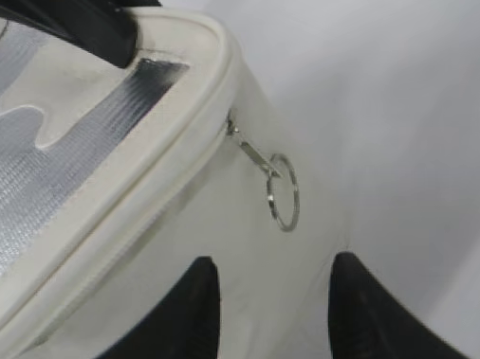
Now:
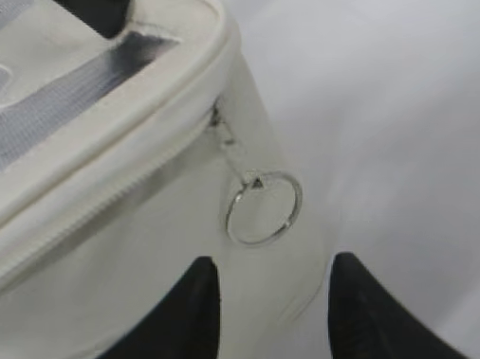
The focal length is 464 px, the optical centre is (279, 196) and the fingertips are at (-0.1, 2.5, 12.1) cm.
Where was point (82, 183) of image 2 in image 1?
[130, 206]
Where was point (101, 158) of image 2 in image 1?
[142, 183]
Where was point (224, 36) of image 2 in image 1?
[228, 57]
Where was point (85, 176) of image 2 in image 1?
[132, 200]
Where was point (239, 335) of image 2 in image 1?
[283, 309]
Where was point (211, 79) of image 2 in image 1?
[222, 96]
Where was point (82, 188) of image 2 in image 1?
[131, 210]
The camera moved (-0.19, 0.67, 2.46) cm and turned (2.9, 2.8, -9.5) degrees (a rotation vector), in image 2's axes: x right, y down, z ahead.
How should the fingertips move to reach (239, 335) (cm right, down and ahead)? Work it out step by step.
Match in image 1: (283, 309)
Lens distortion: small
With the camera's turn undone = (283, 309) rotated by (-2.9, -2.8, 9.5) degrees = (239, 332)
Parallax in y = 332 − 335 = -3 px, too small to triangulate
Estimated depth ≈ 18.5 cm
Right of the camera = (x − centre x) × depth ÷ focal length = (239 − 279) × 18.5 ÷ 464 = -1.6 cm
Down from the camera = (y − centre y) × depth ÷ focal length = (335 − 196) × 18.5 ÷ 464 = 5.5 cm
Offset = (right, down, depth) − fingertips = (-1.6, 5.5, 18.5) − (-0.1, 2.5, 12.1) = (-1.5, 3.0, 6.4) cm
If I closed now, would that point be between the fingertips? no
